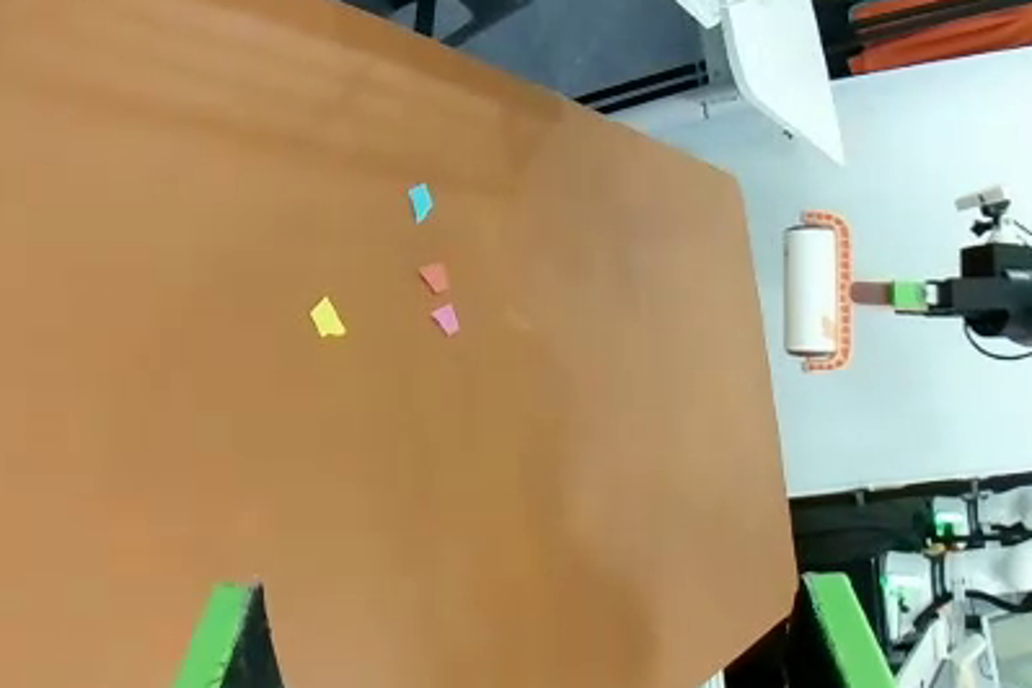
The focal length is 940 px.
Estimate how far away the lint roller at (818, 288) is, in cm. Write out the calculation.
True size ≈ 12.9 cm
Opposite edges: (818, 213), (818, 368)
Size in the image = 368 − 213 = 155 px
Distance = focal length × true size ÷ size in the image = 940 × 12.9 ÷ 155 = 78.2 cm
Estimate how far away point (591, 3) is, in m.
2.63
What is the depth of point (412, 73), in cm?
66.5
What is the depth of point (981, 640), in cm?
231.9
